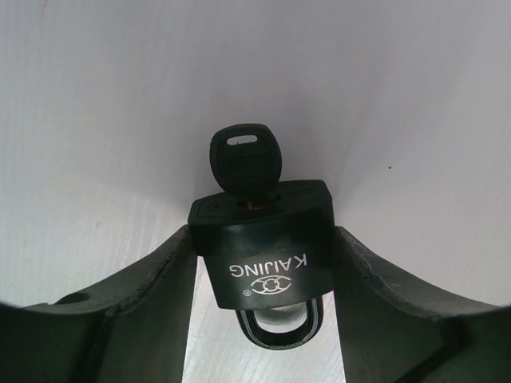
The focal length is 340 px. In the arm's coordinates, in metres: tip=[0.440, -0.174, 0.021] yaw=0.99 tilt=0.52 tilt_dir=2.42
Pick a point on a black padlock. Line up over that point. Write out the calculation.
Black padlock: at (263, 229)
Spot straight below the gripper: (265, 233)
Gap right in the image ≈ -0.002 m
Gap up in the image ≈ 0.013 m
Image right, in the arm's axes = (cos(yaw), sin(yaw)) = (cos(0.99), sin(0.99)) = (0.549, 0.836)
Image up, in the arm's axes = (-sin(yaw), cos(yaw)) = (-0.836, 0.549)
Move = gap right × image right + gap up × image up = -0.002 × (0.549, 0.836) + 0.013 × (-0.836, 0.549) = (-0.012, 0.005) m
Target = tip + move = (0.440, -0.174) + (-0.012, 0.005) = (0.428, -0.169) m
Distance to move = √((-0.012)² + 0.005²) = 0.013 m
Lined up to begin with (within 0.02 m)? 0.013 < 0.02, so yes
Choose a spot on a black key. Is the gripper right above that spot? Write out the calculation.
Black key: at (244, 145)
Spot straight below the gripper: (265, 233)
Gap right in the image ≈ -0.008 m
Gap up in the image ≈ 0.041 m
Image right, in the arm's axes = (cos(yaw), sin(yaw)) = (cos(0.99), sin(0.99)) = (0.549, 0.836)
Image up, in the arm's axes = (-sin(yaw), cos(yaw)) = (-0.836, 0.549)
Move = gap right × image right + gap up × image up = -0.008 × (0.549, 0.836) + 0.041 × (-0.836, 0.549) = (-0.039, 0.016) m
Target = tip + move = (0.440, -0.174) + (-0.039, 0.016) = (0.401, -0.158) m
Distance to move = √((-0.039)² + 0.016²) = 0.042 m
Lined up (within 0.02 m)? 0.042 ≥ 0.02, so no
